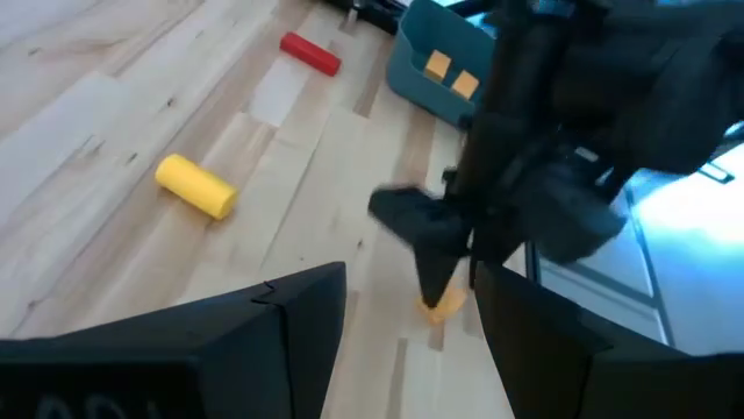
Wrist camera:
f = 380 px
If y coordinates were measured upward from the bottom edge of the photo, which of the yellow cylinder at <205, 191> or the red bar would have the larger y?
the red bar

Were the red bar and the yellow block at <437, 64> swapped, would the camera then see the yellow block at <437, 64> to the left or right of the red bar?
left

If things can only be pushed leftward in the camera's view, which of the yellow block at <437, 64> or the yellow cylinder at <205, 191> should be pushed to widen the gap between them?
the yellow cylinder

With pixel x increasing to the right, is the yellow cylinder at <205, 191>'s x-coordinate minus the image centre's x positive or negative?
negative

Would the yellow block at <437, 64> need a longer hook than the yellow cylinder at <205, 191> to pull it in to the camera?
yes

